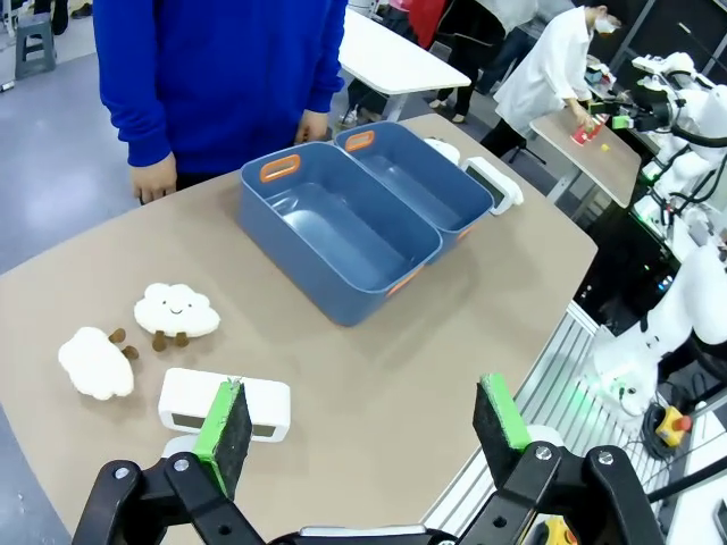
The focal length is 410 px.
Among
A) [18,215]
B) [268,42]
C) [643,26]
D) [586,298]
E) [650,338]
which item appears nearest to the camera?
[268,42]

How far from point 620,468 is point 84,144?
2.44 m

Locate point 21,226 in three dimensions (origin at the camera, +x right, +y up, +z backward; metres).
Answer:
(-1.538, 0.235, -1.387)

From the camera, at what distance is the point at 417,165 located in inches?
32.12

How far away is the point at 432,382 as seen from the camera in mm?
560

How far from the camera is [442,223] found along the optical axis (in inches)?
30.71

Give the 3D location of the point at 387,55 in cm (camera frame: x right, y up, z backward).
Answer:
(9.2, 82.1, -136.0)

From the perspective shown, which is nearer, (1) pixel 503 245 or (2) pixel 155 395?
(2) pixel 155 395

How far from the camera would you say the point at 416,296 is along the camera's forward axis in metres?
0.65

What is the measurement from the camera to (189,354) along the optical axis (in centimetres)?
46.6

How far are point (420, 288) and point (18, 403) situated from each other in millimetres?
603

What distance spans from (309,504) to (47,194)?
194.6 centimetres

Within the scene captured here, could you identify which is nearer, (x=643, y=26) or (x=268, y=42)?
(x=268, y=42)

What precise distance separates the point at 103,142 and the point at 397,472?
87.26 inches

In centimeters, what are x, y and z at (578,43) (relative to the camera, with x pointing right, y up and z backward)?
(101.6, 110.6, -152.9)

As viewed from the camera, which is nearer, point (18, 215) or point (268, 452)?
point (268, 452)

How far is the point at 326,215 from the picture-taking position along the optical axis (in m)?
0.69

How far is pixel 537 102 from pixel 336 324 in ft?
5.97

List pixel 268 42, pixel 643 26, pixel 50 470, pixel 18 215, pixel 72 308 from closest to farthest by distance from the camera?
pixel 50 470
pixel 72 308
pixel 268 42
pixel 18 215
pixel 643 26

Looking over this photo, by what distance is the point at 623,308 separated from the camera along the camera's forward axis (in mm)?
2404

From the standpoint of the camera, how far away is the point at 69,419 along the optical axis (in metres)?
0.36

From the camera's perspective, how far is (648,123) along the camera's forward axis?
62.6cm

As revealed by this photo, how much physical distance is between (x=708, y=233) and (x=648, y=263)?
876mm
